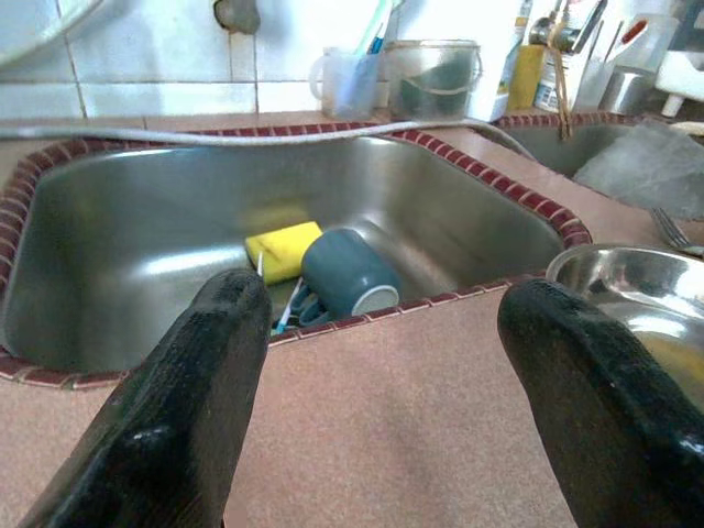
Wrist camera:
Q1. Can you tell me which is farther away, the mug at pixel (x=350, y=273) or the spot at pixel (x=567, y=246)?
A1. mug at pixel (x=350, y=273)

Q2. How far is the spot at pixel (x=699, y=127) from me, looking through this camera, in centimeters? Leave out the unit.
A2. 67.1

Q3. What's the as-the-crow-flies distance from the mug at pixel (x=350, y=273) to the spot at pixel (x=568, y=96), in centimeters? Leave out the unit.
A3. 50.4

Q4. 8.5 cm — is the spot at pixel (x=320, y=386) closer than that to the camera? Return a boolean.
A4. False

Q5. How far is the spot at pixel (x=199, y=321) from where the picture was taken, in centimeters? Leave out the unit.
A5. 7.6

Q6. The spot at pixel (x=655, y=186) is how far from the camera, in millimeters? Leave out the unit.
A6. 659

